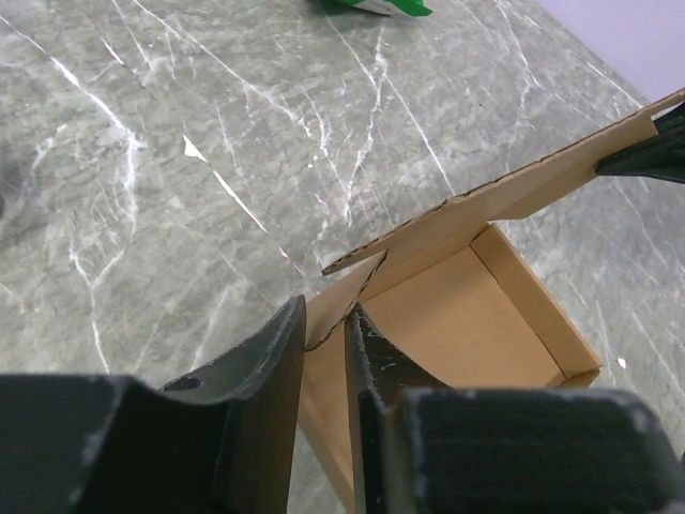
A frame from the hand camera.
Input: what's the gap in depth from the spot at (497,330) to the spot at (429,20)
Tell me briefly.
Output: Looks like 18.1 cm.
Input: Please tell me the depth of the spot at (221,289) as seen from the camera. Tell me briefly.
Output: About 26.8 cm from the camera.
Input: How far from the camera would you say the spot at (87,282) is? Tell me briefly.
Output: 24.4 cm, roughly.
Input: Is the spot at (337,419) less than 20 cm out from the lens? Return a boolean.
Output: False
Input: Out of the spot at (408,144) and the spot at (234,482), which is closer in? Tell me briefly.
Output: Going with the spot at (234,482).
